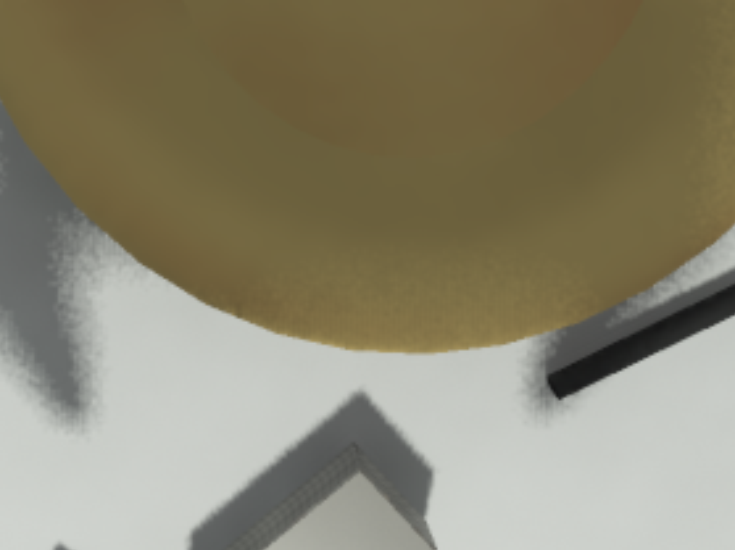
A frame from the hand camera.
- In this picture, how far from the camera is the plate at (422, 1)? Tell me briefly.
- Relative to the camera, the plate at (422, 1) sits at a depth of 17.9 cm.
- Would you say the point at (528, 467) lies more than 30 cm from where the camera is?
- No.
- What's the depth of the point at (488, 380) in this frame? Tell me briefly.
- The point at (488, 380) appears at a camera distance of 19.7 cm.
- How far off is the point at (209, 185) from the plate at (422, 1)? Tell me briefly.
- The plate at (422, 1) and the point at (209, 185) are 5.5 cm apart.
